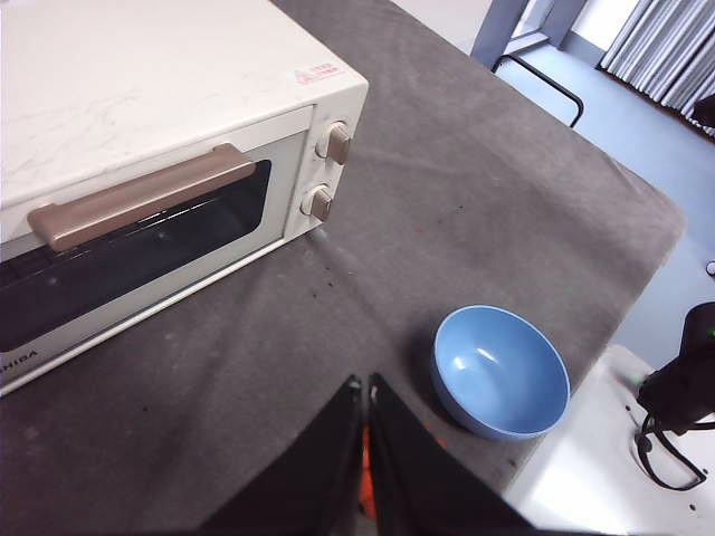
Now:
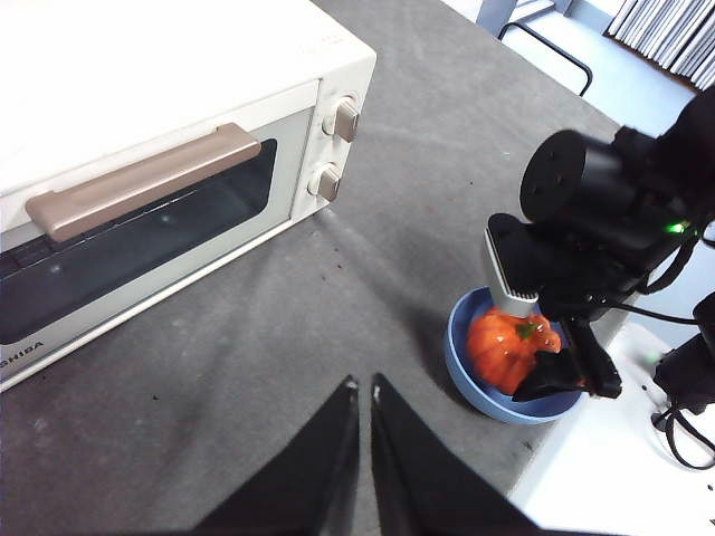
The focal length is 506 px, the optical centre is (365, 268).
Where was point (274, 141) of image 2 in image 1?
[268, 162]
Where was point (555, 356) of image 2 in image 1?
moved
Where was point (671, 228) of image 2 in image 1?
moved
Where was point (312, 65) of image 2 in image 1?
[304, 91]
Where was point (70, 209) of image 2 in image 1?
[71, 221]
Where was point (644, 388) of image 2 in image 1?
[627, 408]
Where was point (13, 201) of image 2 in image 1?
[16, 213]
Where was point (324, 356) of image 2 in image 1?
[313, 372]
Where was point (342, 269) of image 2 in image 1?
[333, 287]
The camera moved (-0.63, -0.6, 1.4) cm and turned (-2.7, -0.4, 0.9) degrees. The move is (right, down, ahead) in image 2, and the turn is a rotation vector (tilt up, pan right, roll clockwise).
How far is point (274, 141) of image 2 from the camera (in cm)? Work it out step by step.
Match in image 1: (268, 162)
Lens distortion: small
With the camera's turn undone = (268, 162) rotated by (2.7, 0.4, -0.9) degrees = (269, 139)
Disparity in x = 269 - 274 = -5 px, too small to triangulate
Depth ~ 39.6 cm
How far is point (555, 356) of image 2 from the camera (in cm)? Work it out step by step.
Match in image 1: it moved, so can't triangulate
Depth ~ 42.7 cm
